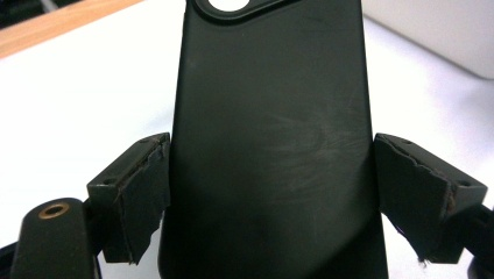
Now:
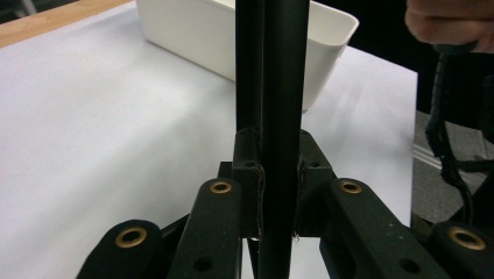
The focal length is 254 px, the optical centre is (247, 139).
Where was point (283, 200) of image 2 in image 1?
moved
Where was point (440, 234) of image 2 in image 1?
on the gripper
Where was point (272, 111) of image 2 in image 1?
moved
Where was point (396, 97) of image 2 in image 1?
out of view
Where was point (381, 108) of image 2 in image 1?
out of view
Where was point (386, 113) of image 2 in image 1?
out of view
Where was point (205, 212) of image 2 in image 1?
on the gripper
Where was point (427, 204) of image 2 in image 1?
out of view
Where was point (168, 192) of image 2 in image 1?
hidden
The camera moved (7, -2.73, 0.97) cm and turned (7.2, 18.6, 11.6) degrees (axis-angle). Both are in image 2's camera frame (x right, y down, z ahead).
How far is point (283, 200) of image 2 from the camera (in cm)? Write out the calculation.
Same point in image 1: it moved, so can't triangulate
Estimated depth ≈ 8.0 cm
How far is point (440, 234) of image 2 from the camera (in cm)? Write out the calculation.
Same point in image 1: it moves with the camera, so can't triangulate
Estimated depth ≈ 5.7 cm
